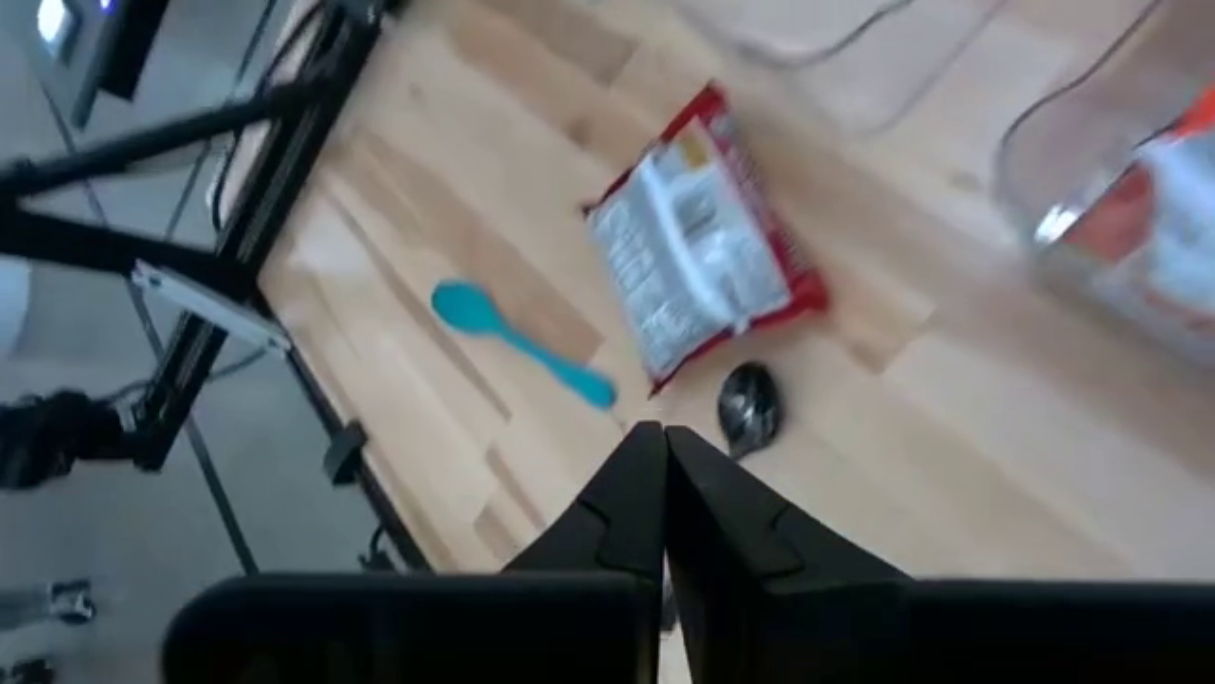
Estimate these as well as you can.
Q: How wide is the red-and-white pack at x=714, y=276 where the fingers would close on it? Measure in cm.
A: 10.0 cm
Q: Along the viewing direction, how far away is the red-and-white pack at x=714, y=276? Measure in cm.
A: 33.1 cm
